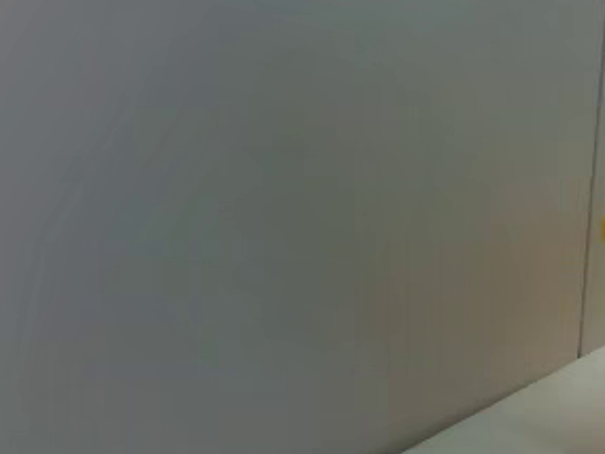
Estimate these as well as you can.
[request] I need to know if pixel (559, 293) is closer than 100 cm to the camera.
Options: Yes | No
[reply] Yes
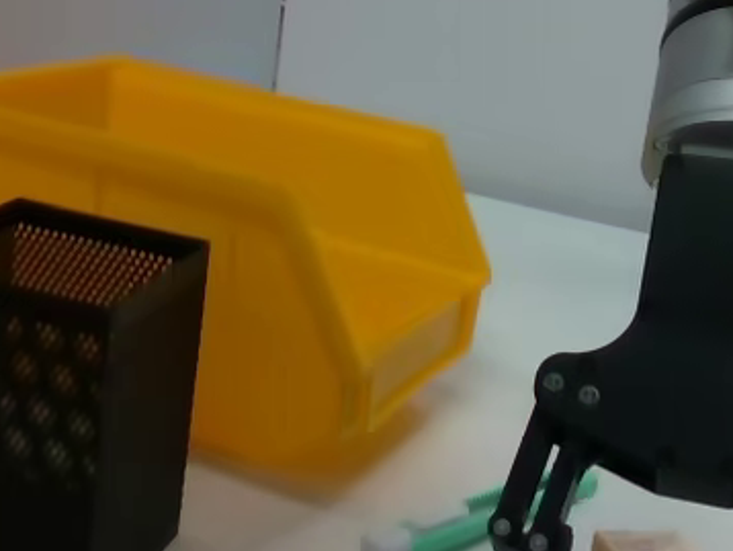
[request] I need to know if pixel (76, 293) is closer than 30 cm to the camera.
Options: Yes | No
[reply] No
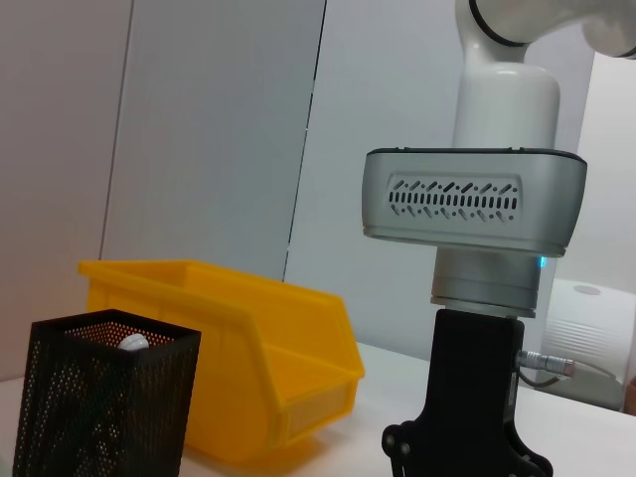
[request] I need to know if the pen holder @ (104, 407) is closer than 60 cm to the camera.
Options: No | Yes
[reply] Yes
